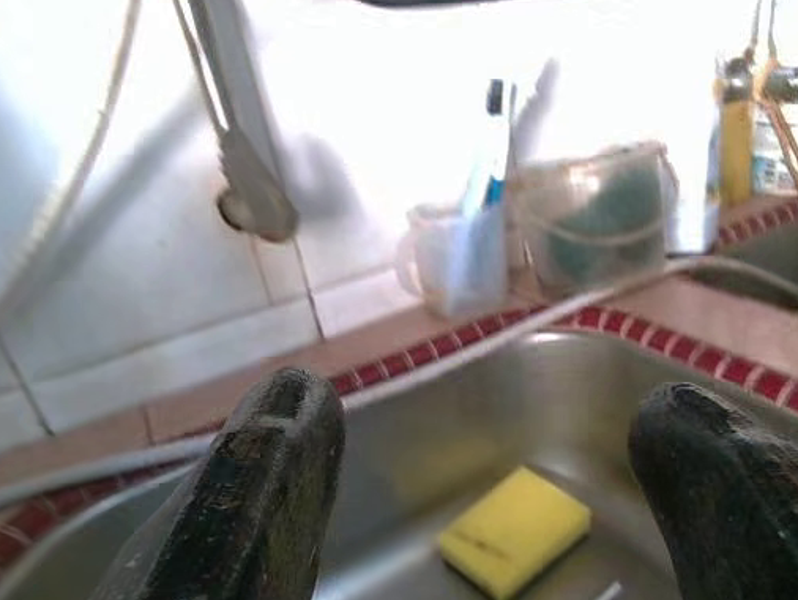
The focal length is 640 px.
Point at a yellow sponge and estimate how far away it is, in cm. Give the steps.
Position in the image: (525, 521)
Opposite edges: (465, 575), (561, 491)
Span in the image = √((561 - 465)² + (575 - 491)²) = 128 px
Actual span ≈ 9.4 cm
Depth = focal length × actual span / span in the image = 640 × 9.4 / 128 = 47.0 cm
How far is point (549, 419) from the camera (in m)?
0.472
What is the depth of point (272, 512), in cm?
6.5
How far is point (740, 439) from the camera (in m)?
0.077
